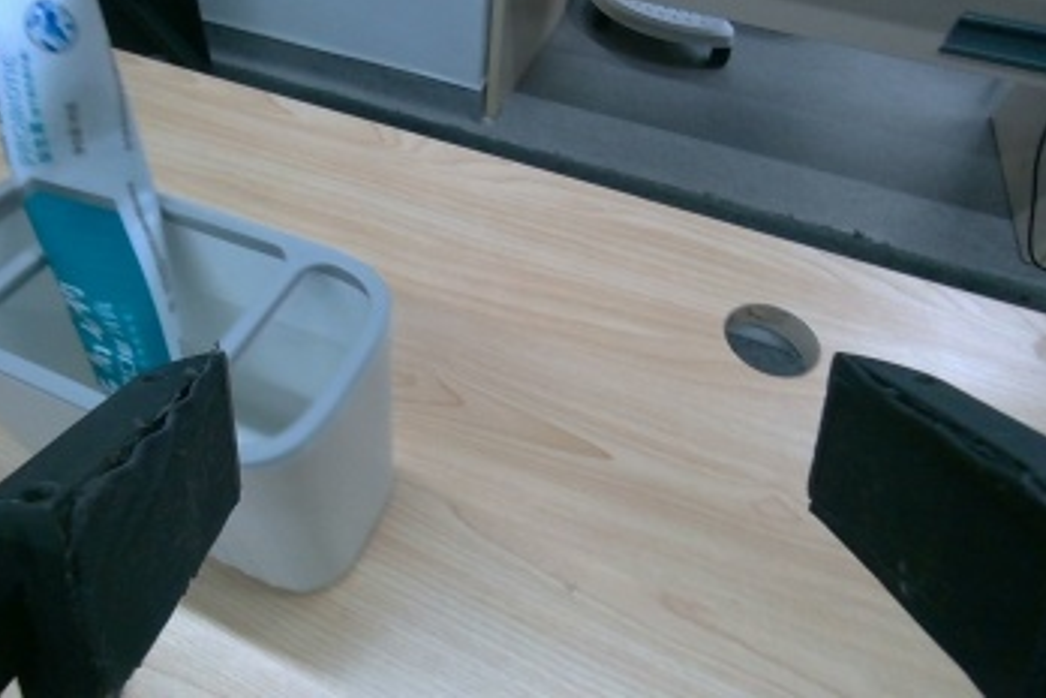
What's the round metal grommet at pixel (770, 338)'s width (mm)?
49 mm
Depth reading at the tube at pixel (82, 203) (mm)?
195 mm
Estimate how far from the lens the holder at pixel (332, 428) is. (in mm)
177 mm
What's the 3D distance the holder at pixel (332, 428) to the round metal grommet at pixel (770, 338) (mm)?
275 mm
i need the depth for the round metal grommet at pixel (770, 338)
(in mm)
360 mm
